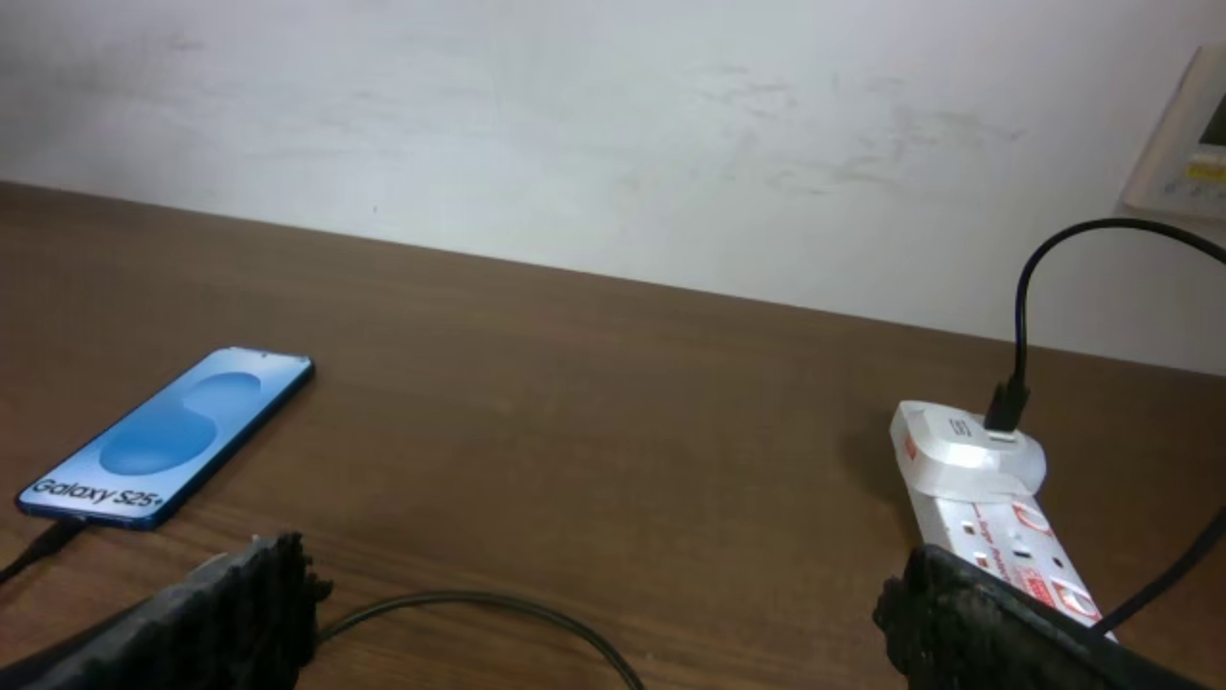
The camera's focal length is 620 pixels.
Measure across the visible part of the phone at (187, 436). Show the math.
Actual size ≈ 15.5 cm
Opposite edges: (78, 516), (298, 356)
Size in pixels = √((298 - 78)² + (516 - 356)²) = 272 px
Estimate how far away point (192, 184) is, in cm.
67.7
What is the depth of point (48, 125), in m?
0.673
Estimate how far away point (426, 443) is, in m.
0.381
